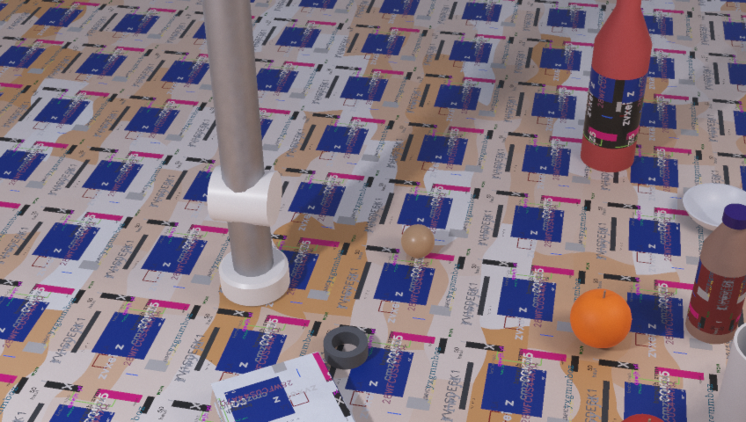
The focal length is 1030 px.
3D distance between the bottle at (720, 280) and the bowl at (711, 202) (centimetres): 28
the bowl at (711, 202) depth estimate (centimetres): 139
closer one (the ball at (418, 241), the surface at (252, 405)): surface at (252, 405)
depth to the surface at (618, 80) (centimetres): 138
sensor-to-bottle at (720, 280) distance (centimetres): 114
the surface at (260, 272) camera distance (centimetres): 125
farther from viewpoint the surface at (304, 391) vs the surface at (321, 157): surface at (321, 157)
